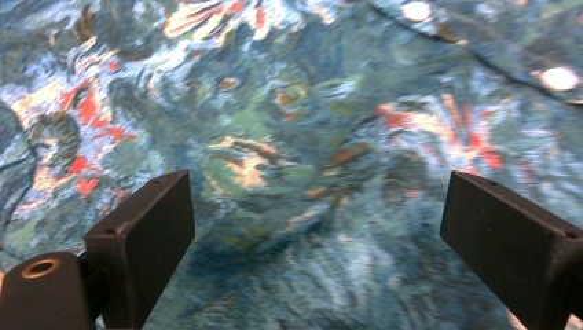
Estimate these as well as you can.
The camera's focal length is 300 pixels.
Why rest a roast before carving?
Resting lets the juices settle back into the meat, so less runs out when it's cut.
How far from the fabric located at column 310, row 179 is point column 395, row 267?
4.4 cm
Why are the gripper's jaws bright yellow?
They aren't yellow; the jaws are dark, nearly black.
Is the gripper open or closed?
Open
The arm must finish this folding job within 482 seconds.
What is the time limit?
482 seconds
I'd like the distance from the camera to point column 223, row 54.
15.0 cm
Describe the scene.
A patterned blue-green cloth with red and cream patches fills most of the view. Two dark gripper jaws reach in from the left and right, and pale round buttons sit along a seam at the upper right.
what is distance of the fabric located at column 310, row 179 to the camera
11.8 cm
